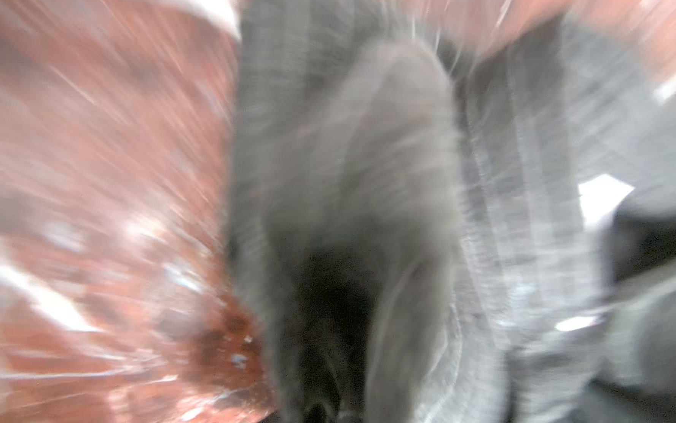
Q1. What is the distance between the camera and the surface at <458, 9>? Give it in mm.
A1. 111 mm

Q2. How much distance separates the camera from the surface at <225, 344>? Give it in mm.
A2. 128 mm

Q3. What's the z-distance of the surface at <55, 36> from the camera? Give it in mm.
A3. 81 mm

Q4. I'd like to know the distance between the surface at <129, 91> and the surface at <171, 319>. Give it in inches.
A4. 3.4 in

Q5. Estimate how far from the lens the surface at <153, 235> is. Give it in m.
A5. 0.105 m

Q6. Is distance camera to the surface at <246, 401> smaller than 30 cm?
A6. yes

